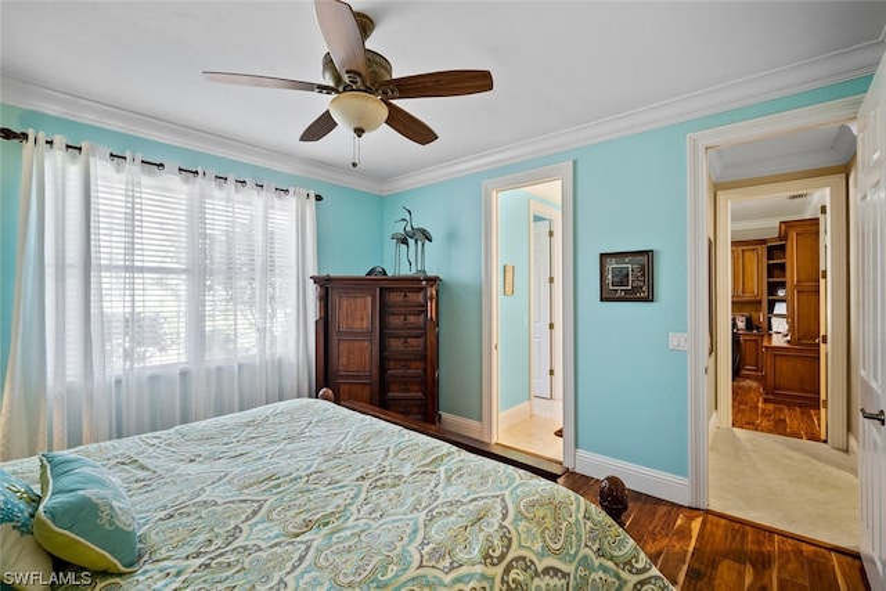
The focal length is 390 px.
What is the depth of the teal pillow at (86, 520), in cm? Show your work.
Opposite edges: (87, 457), (88, 569)
Actual size ~ 26.4 cm
Apparent size = sqrt((88 - 87)**2 + (569 - 457)**2) = 112 px
Depth = focal length * actual size / apparent size = 390 * 26.4 / 112 = 91.9 cm
